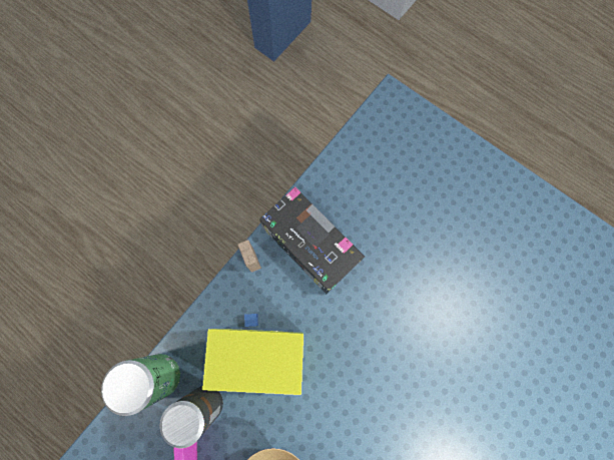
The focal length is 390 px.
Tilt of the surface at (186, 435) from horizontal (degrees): 0
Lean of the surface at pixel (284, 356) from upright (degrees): 90
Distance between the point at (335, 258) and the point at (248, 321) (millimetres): 165
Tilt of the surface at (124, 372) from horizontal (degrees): 0
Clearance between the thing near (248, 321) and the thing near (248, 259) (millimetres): 67
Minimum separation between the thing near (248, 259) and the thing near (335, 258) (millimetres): 35
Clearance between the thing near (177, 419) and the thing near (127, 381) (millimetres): 25
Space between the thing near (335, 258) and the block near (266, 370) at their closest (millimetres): 71
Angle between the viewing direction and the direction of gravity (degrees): 14
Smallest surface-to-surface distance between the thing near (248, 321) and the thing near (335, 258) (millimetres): 101
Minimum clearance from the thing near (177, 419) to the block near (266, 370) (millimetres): 11
